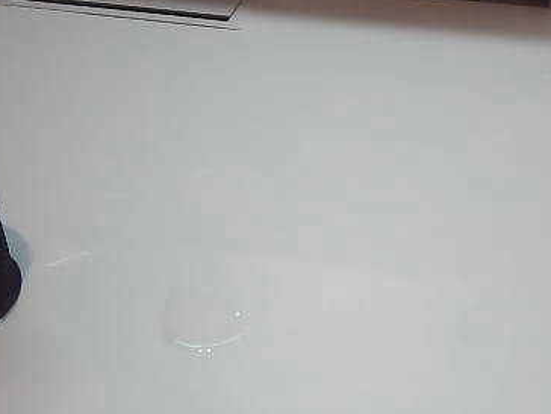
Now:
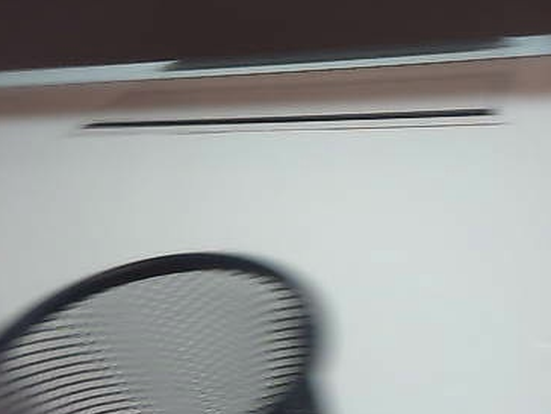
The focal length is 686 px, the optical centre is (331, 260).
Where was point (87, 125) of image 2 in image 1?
out of view
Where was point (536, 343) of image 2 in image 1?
[193, 173]
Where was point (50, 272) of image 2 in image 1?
out of view
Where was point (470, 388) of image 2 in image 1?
[134, 196]
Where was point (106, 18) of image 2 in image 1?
out of view
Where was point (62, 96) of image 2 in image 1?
out of view
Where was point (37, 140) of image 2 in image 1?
out of view
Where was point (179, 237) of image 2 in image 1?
out of view
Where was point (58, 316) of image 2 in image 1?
out of view
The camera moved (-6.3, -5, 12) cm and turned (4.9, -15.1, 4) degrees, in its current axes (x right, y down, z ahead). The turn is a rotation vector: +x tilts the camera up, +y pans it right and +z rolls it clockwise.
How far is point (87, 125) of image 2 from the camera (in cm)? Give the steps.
Same point in image 1: out of view, so can't triangulate
Depth by eye: about 63.9 cm
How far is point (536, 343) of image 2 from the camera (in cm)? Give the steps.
Same point in image 1: (193, 173)
Lens distortion: small
Without the rotation = (193, 173) rotated by (-4.9, 15.1, -4) degrees = (372, 237)
Shift in x = 372 - 536 = -164 px
Pixels from centre = 372 - 331 = 41 px
Depth = (focal length * move right - pixels from centre * move ahead) / shift = (686 * (-6.3) - 41 * 12) / (-164) = (-4321.8 - 492) / (-164) = -4813.8 / (-164) = 29.4 cm
